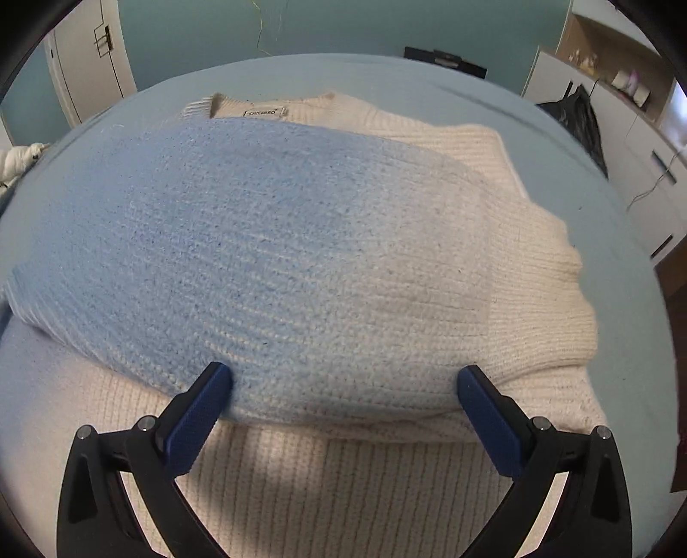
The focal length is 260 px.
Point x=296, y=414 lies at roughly 10.5 centimeters from the camera.
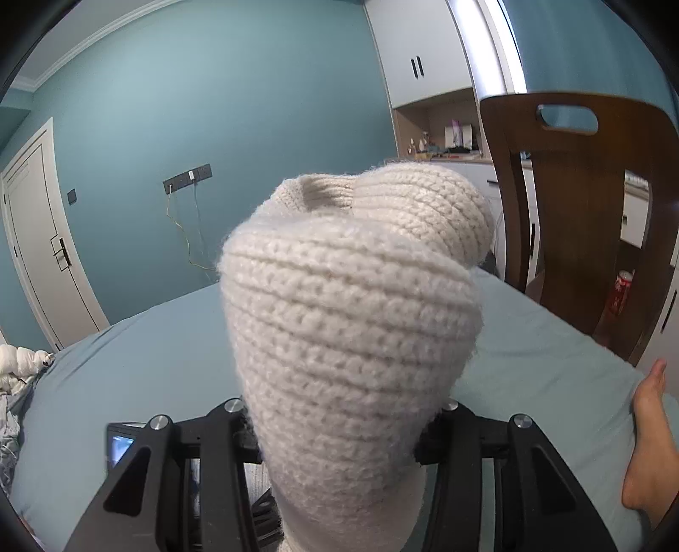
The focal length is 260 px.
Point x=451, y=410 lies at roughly 7.7 centimeters from the camera.
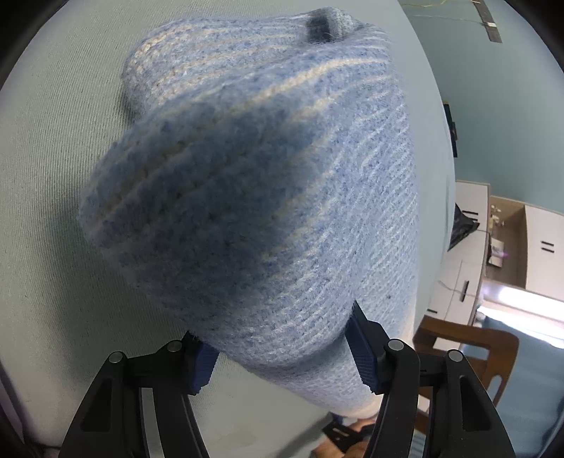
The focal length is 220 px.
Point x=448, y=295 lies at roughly 110.3 centimeters from the camera.
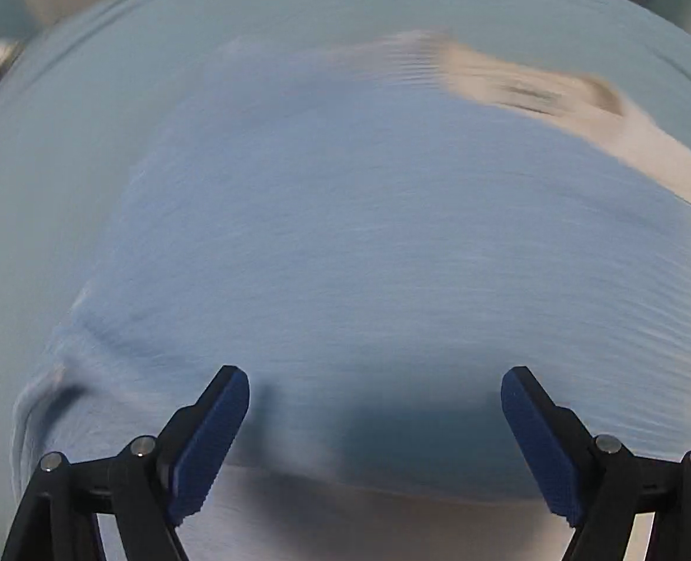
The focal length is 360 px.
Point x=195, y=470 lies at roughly 7.5 centimeters from the camera.
